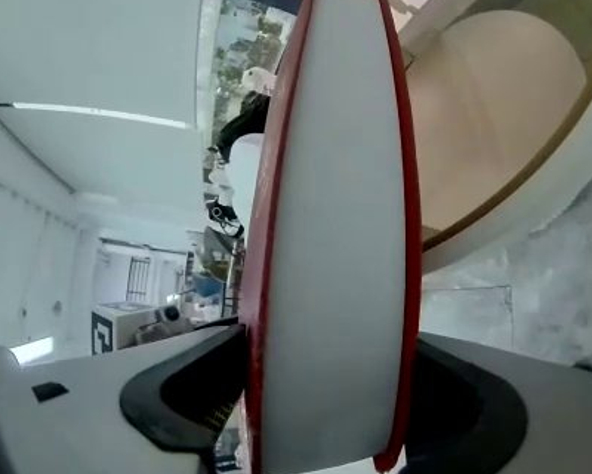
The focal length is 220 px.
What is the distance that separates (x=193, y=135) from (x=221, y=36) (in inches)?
24.26

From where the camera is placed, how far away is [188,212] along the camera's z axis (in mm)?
2777

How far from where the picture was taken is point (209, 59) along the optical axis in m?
1.089

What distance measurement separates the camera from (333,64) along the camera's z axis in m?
0.082

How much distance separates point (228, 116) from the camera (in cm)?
149.2

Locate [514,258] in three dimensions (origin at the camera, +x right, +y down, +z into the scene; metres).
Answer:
(0.439, 0.052, 0.335)

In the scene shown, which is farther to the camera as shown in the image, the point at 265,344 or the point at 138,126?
the point at 138,126

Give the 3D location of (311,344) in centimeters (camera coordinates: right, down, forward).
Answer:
(0.5, 3.6, 7.1)

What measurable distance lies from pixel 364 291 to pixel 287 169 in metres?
0.049

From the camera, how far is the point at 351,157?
0.077 metres

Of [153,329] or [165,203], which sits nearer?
[153,329]

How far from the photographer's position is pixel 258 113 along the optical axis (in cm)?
81.6

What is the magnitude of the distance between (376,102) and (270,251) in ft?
0.241

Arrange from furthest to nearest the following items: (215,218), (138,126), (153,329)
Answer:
(215,218), (138,126), (153,329)

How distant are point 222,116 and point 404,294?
178.3 cm

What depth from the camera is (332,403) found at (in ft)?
0.229

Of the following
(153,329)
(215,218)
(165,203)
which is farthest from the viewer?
(165,203)

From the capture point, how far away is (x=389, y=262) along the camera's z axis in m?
0.072

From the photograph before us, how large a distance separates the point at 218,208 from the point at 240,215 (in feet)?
3.027

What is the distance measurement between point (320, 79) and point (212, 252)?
2.148m

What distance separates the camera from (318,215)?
7.5 centimetres

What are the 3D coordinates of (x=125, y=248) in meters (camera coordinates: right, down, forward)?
(-5.195, 0.400, 6.005)

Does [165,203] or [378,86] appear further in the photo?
[165,203]
